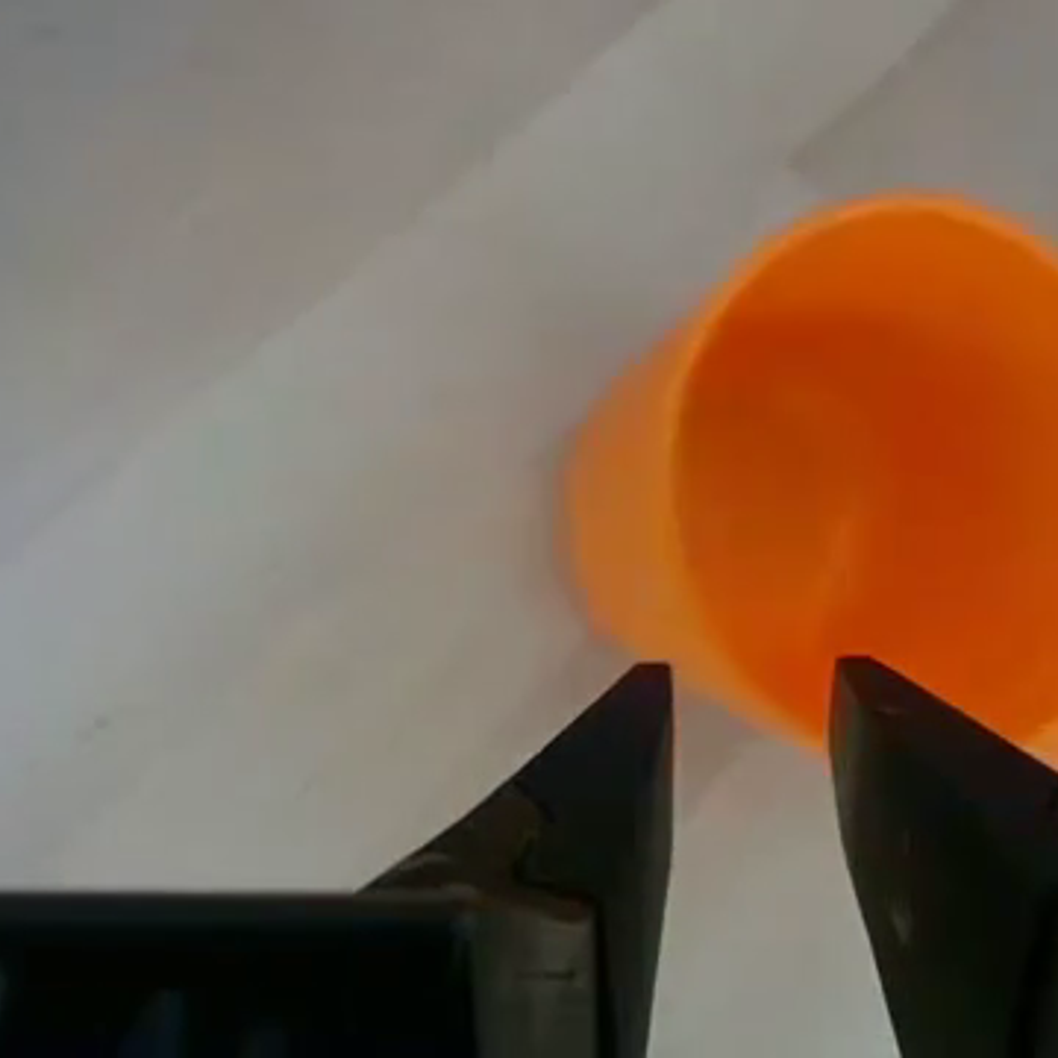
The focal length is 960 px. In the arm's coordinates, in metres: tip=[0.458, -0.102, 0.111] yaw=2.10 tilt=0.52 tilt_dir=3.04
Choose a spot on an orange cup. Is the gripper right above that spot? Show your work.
Orange cup: pixel (865, 468)
Where the gripper would land: (533, 654)
Offset right in the image ≈ 0.073 m
Offset up in the image ≈ 0.042 m
Image right, in the arm's axes = (cos(yaw), sin(yaw)) = (cos(2.10), sin(2.10)) = (-0.505, 0.863)
Image up, in the arm's axes = (-sin(yaw), cos(yaw)) = (-0.863, -0.505)
Move = offset right × image right + offset up × image up = 0.073 × (-0.505, 0.863) + 0.042 × (-0.863, -0.505) = (-0.073, 0.042) m
Target = tip + move = (0.458, -0.102) + (-0.073, 0.042) = (0.385, -0.060) m
Length of the move = √((-0.073)² + 0.042²) = 0.084 m
Lined up (within 0.02 m)? 0.084 ≥ 0.02, so no
